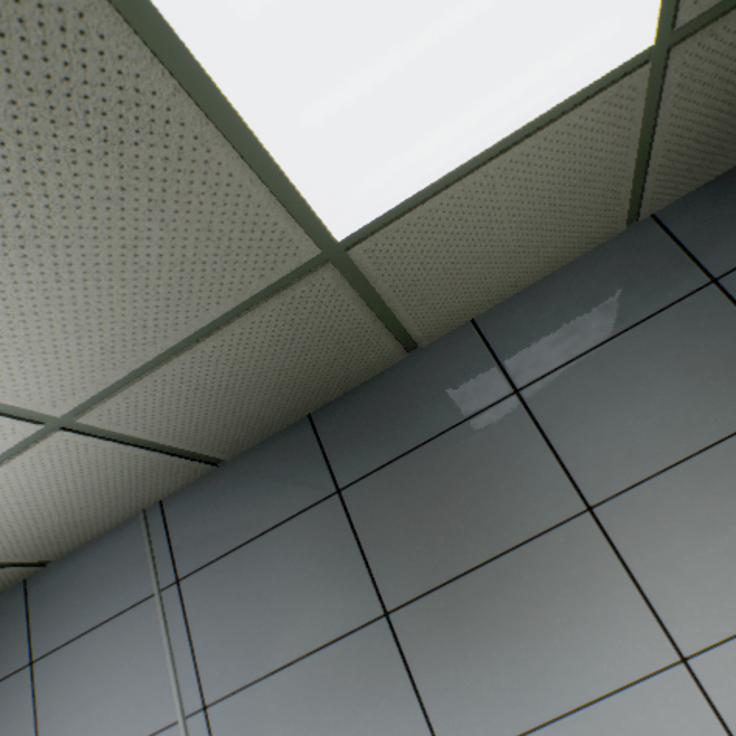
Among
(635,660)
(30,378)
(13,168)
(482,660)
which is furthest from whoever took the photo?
(482,660)

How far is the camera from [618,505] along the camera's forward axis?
1.63 m

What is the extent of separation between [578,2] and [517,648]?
5.91ft

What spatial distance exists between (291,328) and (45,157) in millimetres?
816

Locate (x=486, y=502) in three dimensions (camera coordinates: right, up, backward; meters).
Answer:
(0.44, -0.49, -1.79)

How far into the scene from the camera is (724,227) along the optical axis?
5.86 feet

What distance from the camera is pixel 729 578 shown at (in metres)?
1.45

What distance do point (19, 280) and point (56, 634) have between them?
1937 millimetres

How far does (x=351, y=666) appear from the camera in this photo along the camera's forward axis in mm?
1789

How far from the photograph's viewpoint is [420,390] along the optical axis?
204cm

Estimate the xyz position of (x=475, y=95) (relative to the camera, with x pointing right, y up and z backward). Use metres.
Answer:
(0.26, 0.64, -1.15)

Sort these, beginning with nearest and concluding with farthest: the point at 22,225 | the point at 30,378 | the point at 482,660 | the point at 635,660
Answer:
the point at 22,225 → the point at 30,378 → the point at 635,660 → the point at 482,660

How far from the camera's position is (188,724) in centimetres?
195

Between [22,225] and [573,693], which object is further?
[573,693]

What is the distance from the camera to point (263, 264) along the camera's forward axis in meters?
1.35

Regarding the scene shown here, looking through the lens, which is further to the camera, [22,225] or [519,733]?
[519,733]

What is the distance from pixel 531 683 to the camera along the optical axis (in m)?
1.56

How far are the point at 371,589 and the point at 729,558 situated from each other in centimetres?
118

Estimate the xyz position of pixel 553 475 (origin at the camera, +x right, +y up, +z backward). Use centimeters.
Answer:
(67, -38, -174)

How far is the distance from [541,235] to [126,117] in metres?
1.33

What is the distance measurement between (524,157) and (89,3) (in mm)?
1054

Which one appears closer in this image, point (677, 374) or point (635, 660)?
point (635, 660)

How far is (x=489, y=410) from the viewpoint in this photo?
1.90 meters
